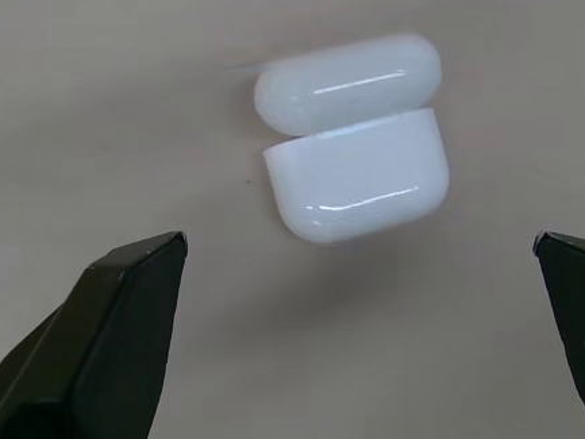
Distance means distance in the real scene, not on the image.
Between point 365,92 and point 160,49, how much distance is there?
0.195 ft

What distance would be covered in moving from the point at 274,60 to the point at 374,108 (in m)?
0.036

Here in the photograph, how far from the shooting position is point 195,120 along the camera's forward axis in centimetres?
15.1

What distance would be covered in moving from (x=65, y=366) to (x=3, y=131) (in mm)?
102

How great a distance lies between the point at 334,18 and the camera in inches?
6.19

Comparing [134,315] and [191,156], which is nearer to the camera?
[134,315]

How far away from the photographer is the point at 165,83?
150 mm

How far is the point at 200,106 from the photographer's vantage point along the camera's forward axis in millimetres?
151

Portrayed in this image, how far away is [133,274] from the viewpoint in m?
0.076

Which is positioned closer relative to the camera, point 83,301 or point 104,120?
point 83,301

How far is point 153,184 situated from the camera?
14.8 cm

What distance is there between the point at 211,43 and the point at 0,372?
11.2 centimetres

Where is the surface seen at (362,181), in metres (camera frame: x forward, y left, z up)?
(0.139, -0.019, 0.010)

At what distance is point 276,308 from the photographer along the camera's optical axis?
0.486ft

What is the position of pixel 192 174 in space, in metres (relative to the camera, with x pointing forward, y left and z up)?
(0.150, 0.028, 0.012)

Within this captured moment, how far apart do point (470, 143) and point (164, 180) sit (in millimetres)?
91

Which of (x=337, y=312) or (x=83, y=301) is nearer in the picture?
(x=83, y=301)

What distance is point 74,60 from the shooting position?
0.145m

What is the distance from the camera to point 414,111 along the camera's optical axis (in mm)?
143

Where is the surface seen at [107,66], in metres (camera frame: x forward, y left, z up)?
(0.147, 0.050, 0.042)

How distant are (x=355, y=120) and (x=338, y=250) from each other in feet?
0.125
